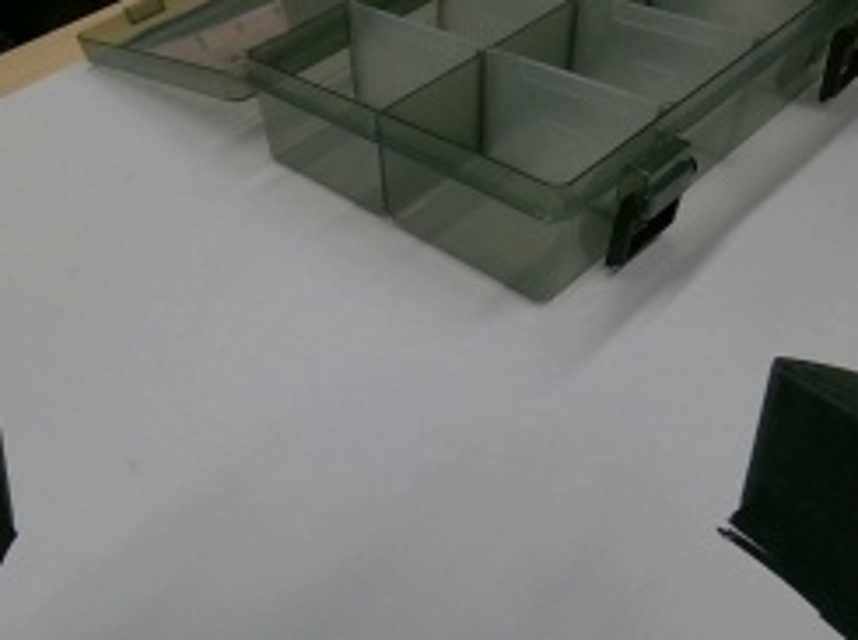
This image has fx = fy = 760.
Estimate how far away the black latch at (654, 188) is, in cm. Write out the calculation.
True size ≈ 3.7 cm
Edge pixels: (611, 268), (680, 142)
Apparent size = √((680 - 611)² + (268 - 142)²) = 144 px
Depth = focal length · true size / apparent size = 760 · 3.7 / 144 = 19.5 cm
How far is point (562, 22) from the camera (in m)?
0.26
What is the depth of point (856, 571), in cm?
7.6
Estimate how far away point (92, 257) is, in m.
0.26
